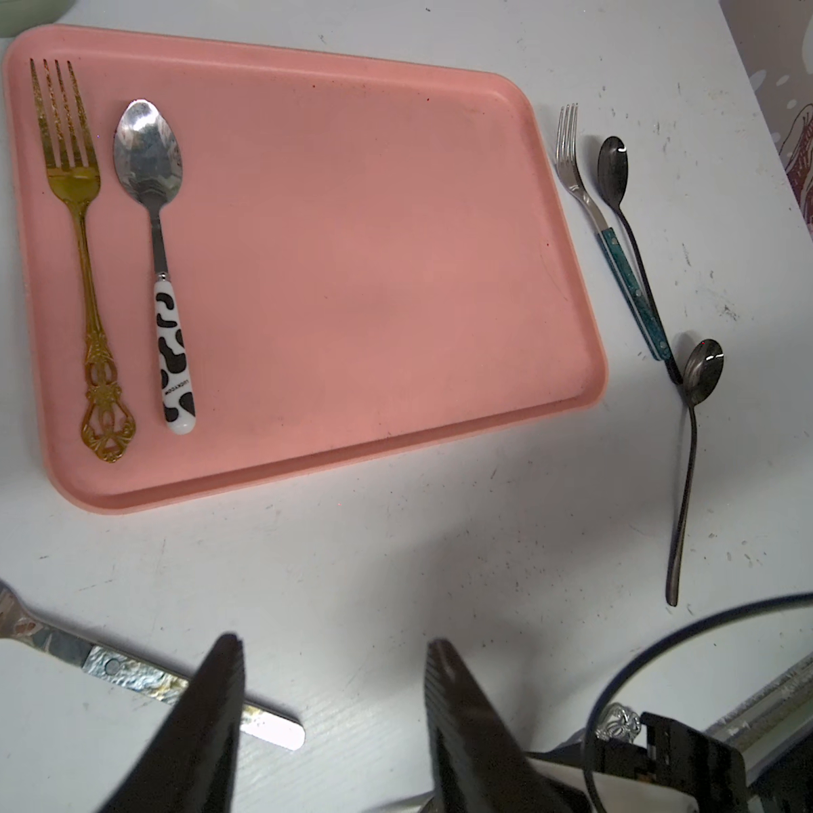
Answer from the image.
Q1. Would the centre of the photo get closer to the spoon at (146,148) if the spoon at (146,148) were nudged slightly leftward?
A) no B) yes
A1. A

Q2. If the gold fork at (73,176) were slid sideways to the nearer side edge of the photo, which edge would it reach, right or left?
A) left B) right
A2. A

